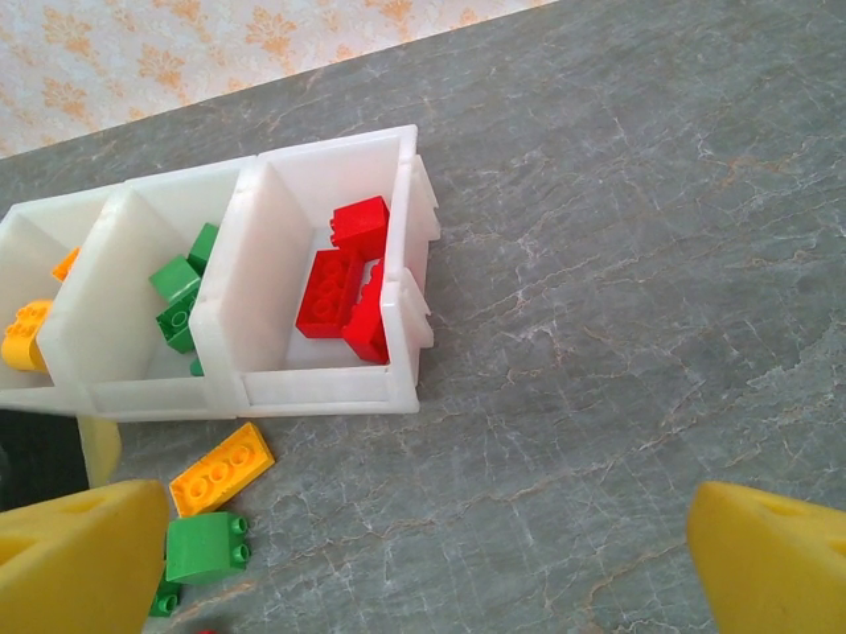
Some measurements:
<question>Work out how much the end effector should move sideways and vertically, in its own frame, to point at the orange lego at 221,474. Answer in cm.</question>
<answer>left: 13.1, down: 16.1</answer>
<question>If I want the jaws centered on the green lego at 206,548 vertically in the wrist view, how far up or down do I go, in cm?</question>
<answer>down: 17.2</answer>
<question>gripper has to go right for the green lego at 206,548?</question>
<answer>No.</answer>
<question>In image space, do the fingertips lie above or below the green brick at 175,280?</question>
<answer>Below.</answer>
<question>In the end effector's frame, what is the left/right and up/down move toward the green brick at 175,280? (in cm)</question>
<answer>left: 19.7, down: 8.0</answer>
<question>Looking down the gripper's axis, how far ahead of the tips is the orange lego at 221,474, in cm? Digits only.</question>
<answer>17.8</answer>
